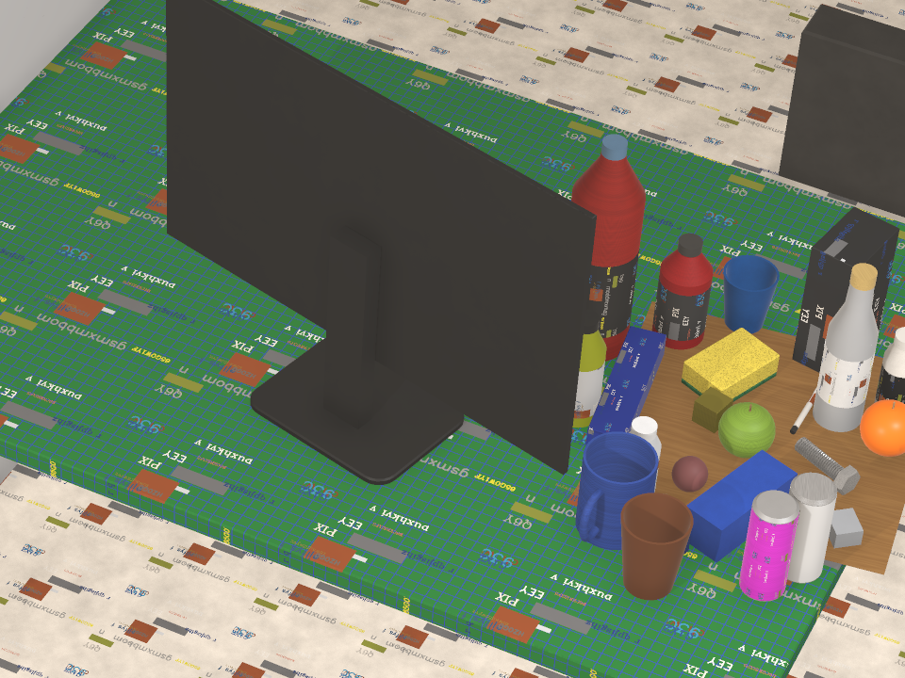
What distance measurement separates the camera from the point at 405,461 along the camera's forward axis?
3.723 meters

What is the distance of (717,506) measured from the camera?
3.636 metres

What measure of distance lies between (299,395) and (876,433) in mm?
689

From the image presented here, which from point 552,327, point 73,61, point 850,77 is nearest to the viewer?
point 552,327

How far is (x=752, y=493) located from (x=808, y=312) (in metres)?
0.300

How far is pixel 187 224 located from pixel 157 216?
0.229 metres

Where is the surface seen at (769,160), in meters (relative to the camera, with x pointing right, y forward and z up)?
(0.525, 5.242, 0.296)

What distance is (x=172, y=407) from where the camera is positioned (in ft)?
12.414

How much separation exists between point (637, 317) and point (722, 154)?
134.2 cm

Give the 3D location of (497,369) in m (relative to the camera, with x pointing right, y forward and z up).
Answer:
(0.050, 3.570, -0.035)

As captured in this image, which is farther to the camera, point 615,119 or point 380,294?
point 615,119

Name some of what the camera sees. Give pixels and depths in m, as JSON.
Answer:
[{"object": "box", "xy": [628, 382], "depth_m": 3.811}, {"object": "block", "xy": [734, 504], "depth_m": 3.640}]

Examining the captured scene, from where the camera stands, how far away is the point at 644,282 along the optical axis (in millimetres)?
4003

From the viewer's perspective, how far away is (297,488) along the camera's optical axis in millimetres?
3694

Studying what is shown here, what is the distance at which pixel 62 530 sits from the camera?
4521mm

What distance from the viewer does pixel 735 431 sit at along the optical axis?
3.735m

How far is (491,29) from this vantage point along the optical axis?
5.467 m

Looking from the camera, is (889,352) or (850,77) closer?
(889,352)
